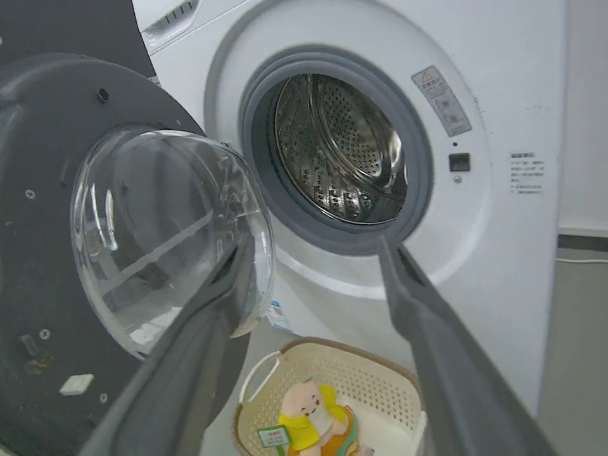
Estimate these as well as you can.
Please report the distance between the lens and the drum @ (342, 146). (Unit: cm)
About 83.9 cm from the camera.
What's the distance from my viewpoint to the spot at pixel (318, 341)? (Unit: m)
About 0.619 m.
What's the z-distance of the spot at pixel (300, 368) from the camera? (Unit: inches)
Its depth is about 25.4 in.
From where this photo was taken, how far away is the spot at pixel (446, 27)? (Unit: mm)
About 278 mm from the camera.
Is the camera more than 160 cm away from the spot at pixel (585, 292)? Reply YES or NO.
NO
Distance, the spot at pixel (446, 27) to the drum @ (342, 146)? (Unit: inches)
Looks like 22.2 in.
